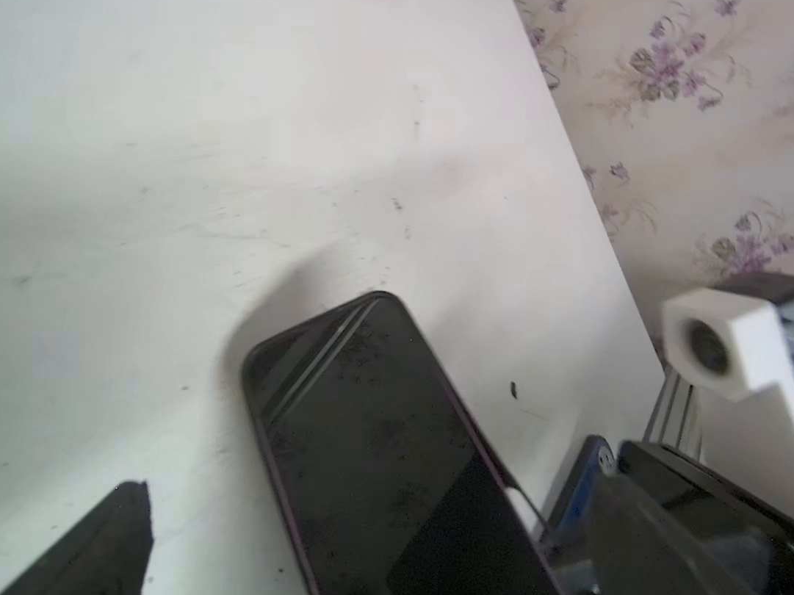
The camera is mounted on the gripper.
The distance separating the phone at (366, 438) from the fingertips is 4 in.
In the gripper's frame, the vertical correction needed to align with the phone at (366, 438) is 3 in down.
